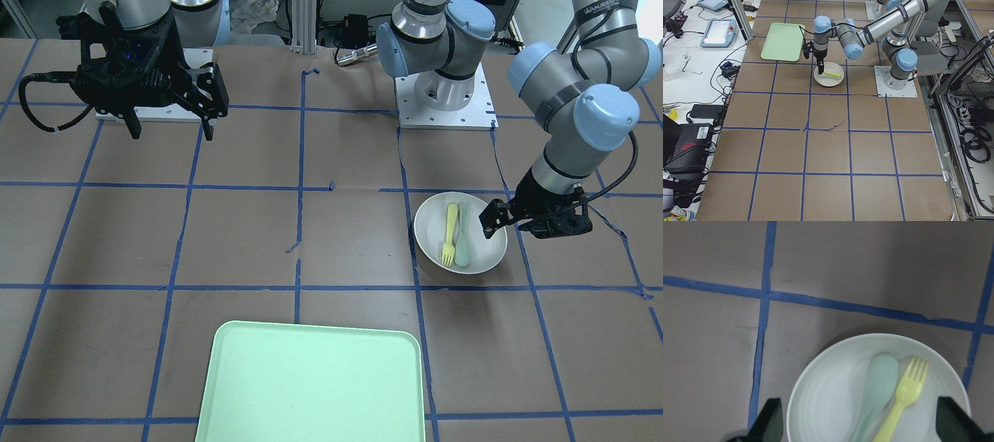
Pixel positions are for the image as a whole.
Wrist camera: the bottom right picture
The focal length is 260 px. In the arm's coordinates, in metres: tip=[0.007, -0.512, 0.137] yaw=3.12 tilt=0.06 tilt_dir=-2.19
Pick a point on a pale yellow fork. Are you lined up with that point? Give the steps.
Pale yellow fork: pixel (901, 403)
Spot straight below the gripper: (849, 357)
Error right in the image ≈ 0.055 m
Error up in the image ≈ -0.047 m
Image right, in the arm's axes = (cos(yaw), sin(yaw)) = (cos(3.12), sin(3.12)) = (-1.000, 0.022)
Image up, in the arm's axes = (-sin(yaw), cos(yaw)) = (-0.022, -1.000)
Move = error right × image right + error up × image up = 0.055 × (-1.000, 0.022) + (-0.047) × (-0.022, -1.000) = (-0.054, 0.048) m
Goal = tip + move = (0.007, -0.512) + (-0.054, 0.048) = (-0.047, -0.464) m
Length of the move = √((-0.054)² + 0.048²) = 0.072 m
Lined up (within 0.02 m)? 0.072 ≥ 0.02, so no
